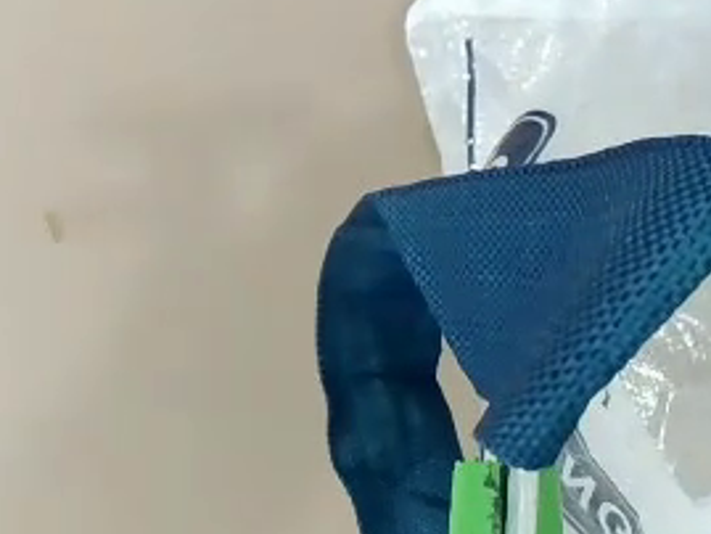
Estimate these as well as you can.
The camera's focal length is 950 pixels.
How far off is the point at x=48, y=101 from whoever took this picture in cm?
about 37.7cm
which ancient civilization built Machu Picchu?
The Inca built Machu Picchu in the 15th century.
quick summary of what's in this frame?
A gripper with green parts is at a folded piece of blue woven fabric, with a shiny white plastic bag with dark printing behind it on a plain beige surface.
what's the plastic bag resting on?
a beige surface
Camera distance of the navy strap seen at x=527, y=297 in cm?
about 11.8cm
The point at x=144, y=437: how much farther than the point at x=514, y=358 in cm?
about 26.4cm
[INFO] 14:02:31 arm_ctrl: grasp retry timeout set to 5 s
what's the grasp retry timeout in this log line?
5 s
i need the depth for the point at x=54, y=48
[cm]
about 37.7cm
